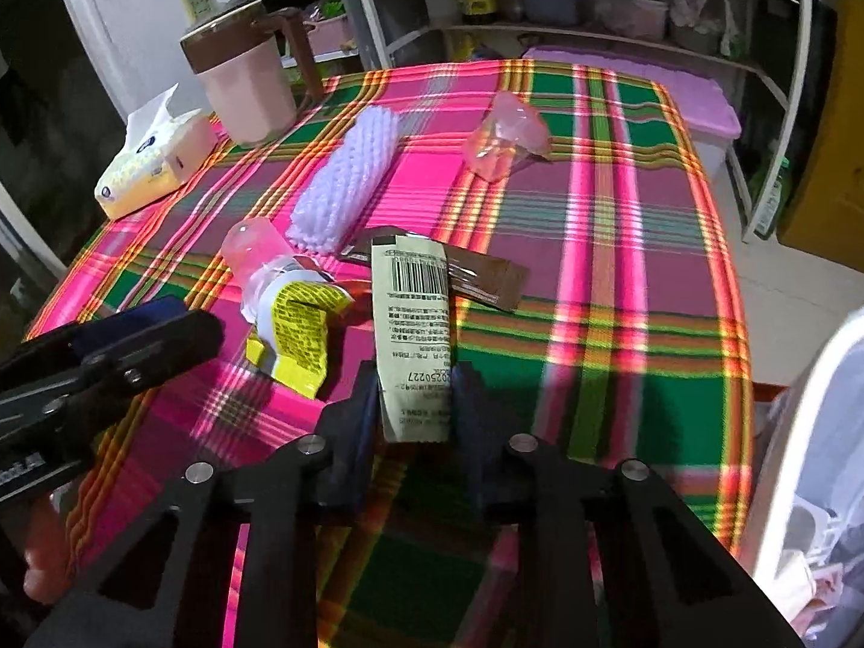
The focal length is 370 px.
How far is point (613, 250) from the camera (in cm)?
15.4
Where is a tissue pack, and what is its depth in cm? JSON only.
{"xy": [165, 149], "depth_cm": 27.8}
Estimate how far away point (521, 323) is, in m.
0.144
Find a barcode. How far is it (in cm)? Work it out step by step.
Location: (422, 277)
Opposite edges: (392, 274), (446, 277)
Apparent span = sqrt((446 - 392)**2 + (277 - 274)**2) = 54 px
True span ~ 2.1 cm
Distance = focal length * true span / apparent span = 370 * 2.1 / 54 = 14.4 cm
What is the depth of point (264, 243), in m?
0.160
